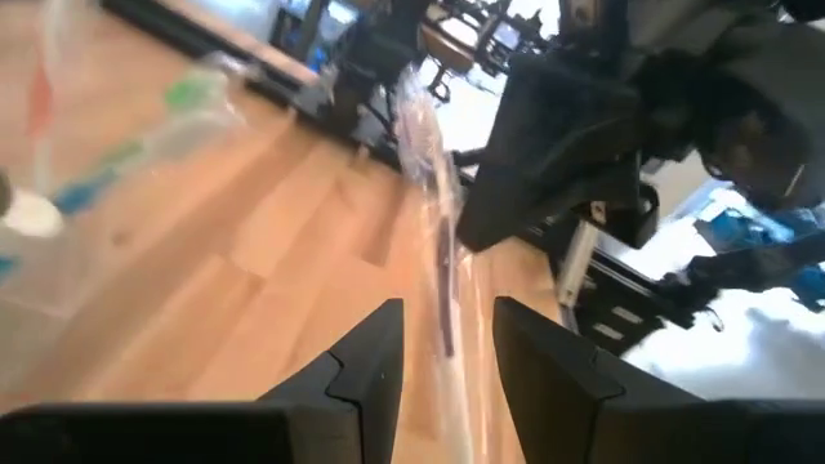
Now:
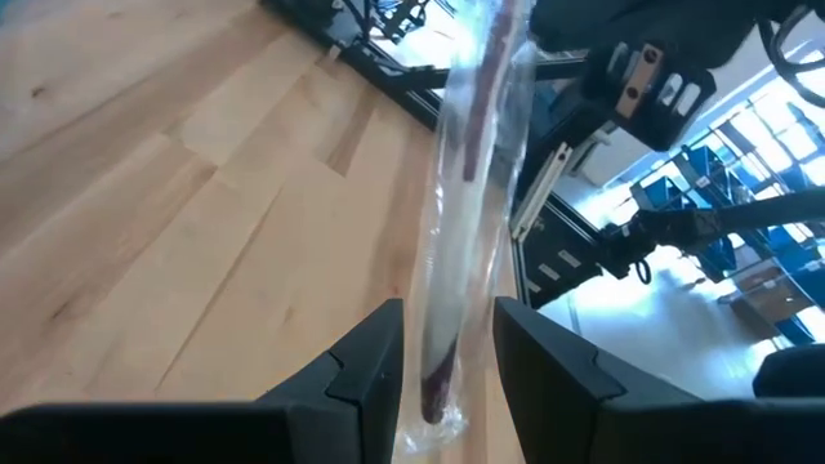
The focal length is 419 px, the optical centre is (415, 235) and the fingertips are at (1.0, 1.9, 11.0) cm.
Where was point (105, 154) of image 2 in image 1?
[169, 283]
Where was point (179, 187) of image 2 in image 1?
[235, 303]
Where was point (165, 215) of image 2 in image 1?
[222, 332]
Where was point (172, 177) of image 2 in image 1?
[227, 295]
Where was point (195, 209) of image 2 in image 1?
[247, 322]
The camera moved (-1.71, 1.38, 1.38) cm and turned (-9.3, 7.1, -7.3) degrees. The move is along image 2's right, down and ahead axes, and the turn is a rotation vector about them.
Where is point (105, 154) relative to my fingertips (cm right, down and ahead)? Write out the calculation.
Match in image 1: (169, 283)
Lens distortion: small, but there's too little parallax to triangulate reliably
Depth by eye ~ 25.1 cm
Right of the camera ~ -18.8 cm
Down from the camera ~ -5.0 cm
From the fingertips = (right, down, depth) - fingertips = (-18.8, -5.0, 25.1) - (1.0, 1.9, 11.0) = (-19.8, -6.9, 14.1) cm
Between the fingers? no
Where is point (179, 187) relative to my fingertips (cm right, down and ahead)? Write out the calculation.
Match in image 1: (235, 303)
Lens distortion: small
Corrected for the turn = (235, 303) rotated by (9.3, -7.1, 7.3) degrees = (168, 209)
Parallax in y = 209 - 187 = 22 px
Pixels from centre = 209 - 235 = -26 px
Depth = (focal length * move down - pixels from centre * move ahead) / parallax = (419 * 1.38 - (-26) * 1.38) / 22 = (578.22 - (-35.88)) / 22 = 614.1 / 22 = 27.9 cm
Right of the camera = (x - centre x) * depth / focal length = (179 - 415) * 27.9 / 419 = -15.7 cm
Down from the camera = (y - centre y) * depth / focal length = (187 - 235) * 27.9 / 419 = -3.2 cm
From the fingertips = (right, down, depth) - fingertips = (-15.7, -3.2, 27.9) - (1.0, 1.9, 11.0) = (-16.7, -5.1, 16.9) cm
Between the fingers? no
